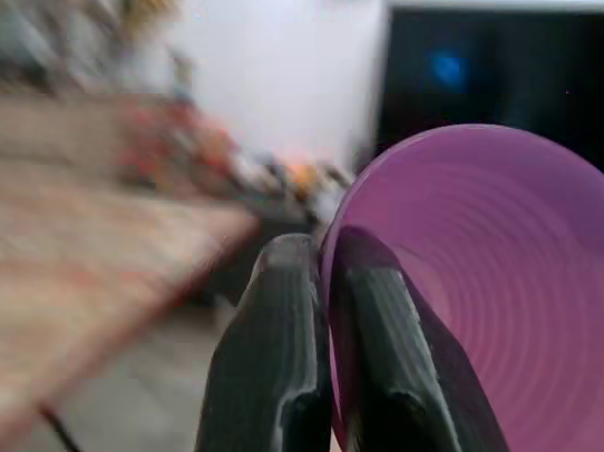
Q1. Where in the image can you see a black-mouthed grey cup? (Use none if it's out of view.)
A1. none

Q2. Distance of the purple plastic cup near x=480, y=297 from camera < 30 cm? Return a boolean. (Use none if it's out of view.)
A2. True

